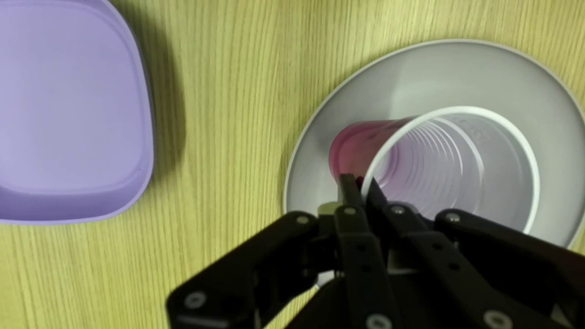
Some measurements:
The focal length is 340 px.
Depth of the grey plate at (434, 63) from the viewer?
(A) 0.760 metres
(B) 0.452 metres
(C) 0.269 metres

(C) 0.269 metres

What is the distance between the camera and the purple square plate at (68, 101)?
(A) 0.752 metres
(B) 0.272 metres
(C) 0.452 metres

(B) 0.272 metres

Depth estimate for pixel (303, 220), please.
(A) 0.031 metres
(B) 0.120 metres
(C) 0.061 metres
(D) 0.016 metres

(B) 0.120 metres

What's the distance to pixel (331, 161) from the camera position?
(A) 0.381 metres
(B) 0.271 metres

(B) 0.271 metres

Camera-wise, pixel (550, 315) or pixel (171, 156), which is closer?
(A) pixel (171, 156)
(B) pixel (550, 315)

(B) pixel (550, 315)

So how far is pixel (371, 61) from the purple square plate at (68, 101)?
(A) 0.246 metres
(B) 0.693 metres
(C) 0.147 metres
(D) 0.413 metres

(A) 0.246 metres

